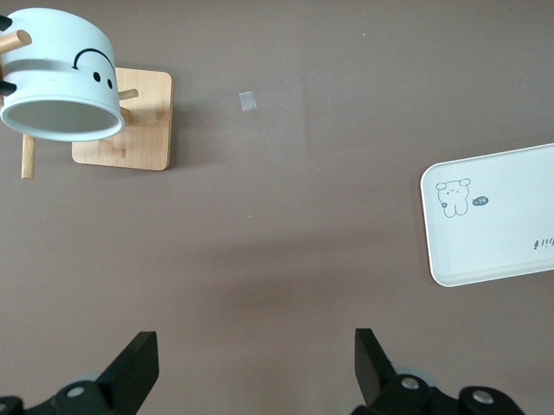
closer: the point at (x=536, y=28) or the cup at (x=60, y=73): The cup at (x=60, y=73)
point-to-point distance the tray at (x=501, y=233)–the cup at (x=60, y=73): 66.2 cm
point-to-point distance the point at (x=80, y=342)–the point at (x=132, y=265): 17.8 cm
the tray at (x=501, y=233) depth from viewpoint: 57.9 cm
the point at (x=132, y=265) camera depth: 59.0 cm
the point at (x=333, y=22) depth (from camera): 53.9 cm
range to the point at (x=80, y=342): 60.8 cm
range to the point at (x=313, y=232): 58.1 cm
